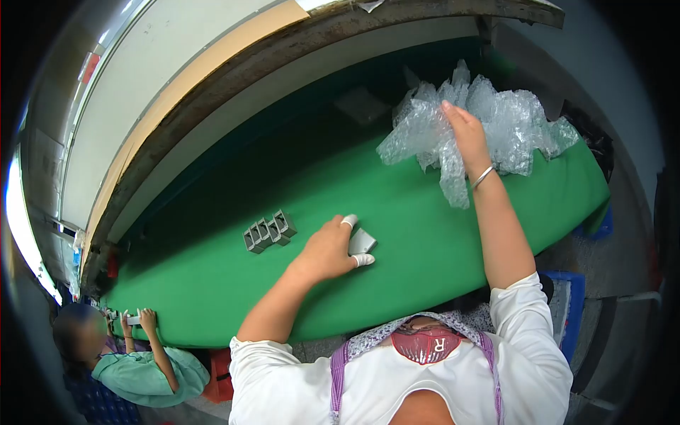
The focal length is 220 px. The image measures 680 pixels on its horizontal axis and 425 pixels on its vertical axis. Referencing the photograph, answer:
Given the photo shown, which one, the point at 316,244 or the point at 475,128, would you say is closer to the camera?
the point at 475,128

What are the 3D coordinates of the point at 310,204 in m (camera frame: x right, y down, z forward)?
(-0.066, -0.040, 0.491)

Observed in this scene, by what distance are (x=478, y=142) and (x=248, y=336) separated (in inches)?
18.70

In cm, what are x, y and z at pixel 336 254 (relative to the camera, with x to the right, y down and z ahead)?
(-0.4, 4.9, 33.6)

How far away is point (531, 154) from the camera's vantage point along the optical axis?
266 millimetres

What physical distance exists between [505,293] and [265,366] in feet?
1.218

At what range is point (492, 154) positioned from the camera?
0.334 meters

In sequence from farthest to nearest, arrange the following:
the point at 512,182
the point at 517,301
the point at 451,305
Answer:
the point at 451,305
the point at 512,182
the point at 517,301

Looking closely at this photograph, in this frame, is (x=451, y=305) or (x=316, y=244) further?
(x=451, y=305)

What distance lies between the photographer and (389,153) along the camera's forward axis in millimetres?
322

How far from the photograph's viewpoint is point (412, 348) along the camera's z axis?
8.85 inches

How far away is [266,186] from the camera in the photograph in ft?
1.853

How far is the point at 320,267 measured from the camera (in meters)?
0.322

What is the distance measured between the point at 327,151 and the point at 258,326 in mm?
416

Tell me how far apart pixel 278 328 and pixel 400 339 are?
200mm

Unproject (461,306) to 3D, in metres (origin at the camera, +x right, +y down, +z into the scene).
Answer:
(0.351, 0.242, 0.520)

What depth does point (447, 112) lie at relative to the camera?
0.253 meters

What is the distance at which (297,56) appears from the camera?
221mm

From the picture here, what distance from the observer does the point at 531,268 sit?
9.57 inches

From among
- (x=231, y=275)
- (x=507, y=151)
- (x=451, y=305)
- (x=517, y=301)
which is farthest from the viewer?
(x=231, y=275)

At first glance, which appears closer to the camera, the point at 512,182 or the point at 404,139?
the point at 404,139

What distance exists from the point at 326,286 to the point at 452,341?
0.250m

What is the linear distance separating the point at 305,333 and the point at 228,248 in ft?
1.114
